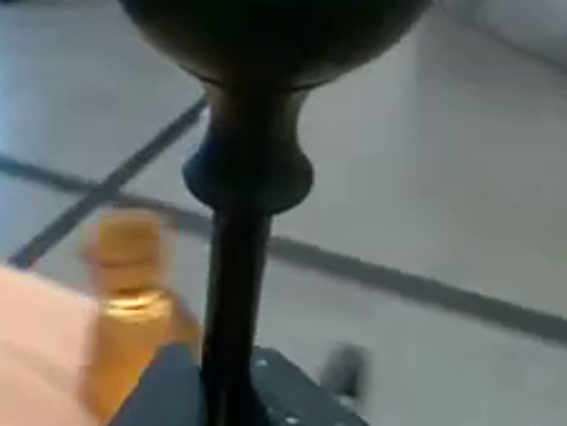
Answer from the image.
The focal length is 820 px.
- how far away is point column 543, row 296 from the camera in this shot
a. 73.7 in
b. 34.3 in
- a. 73.7 in
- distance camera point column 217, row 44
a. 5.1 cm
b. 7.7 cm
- b. 7.7 cm
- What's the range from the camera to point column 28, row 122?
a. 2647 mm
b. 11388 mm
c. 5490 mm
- a. 2647 mm
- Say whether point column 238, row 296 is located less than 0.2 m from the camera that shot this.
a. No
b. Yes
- b. Yes
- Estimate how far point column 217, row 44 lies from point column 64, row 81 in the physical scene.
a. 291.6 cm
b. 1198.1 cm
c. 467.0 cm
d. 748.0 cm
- a. 291.6 cm
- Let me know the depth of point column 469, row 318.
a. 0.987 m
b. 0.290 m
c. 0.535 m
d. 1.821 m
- d. 1.821 m
